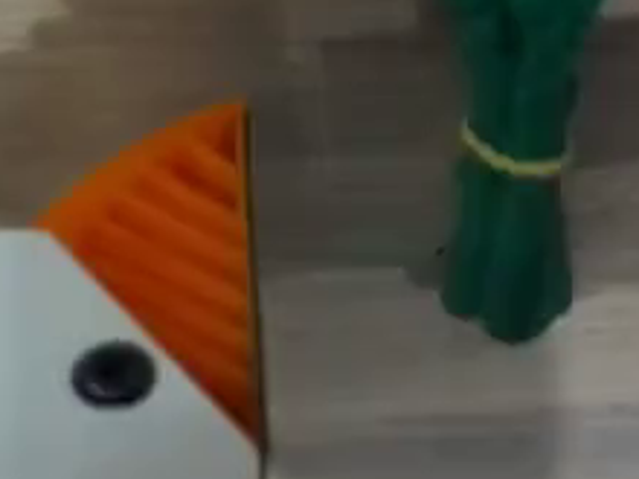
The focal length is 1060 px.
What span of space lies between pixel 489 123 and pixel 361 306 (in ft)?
0.167

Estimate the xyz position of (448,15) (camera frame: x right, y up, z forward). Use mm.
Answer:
(24, 43, 200)

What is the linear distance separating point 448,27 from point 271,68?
3.5cm

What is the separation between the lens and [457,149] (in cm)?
21.3

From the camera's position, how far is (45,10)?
189mm

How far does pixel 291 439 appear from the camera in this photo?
0.793 ft

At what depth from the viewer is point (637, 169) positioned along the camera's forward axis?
0.734ft

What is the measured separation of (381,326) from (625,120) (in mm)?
66

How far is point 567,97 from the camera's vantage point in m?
0.198

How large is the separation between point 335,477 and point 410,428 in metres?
0.021

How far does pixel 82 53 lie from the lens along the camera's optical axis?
0.635ft

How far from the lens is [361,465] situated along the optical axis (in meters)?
0.248

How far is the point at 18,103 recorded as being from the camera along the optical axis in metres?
0.196

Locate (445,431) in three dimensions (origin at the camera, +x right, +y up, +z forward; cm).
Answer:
(2.8, -4.3, 24.8)

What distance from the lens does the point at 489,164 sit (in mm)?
205

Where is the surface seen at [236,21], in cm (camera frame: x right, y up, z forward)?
(-1.6, 4.1, 19.5)

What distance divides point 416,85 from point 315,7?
0.086ft
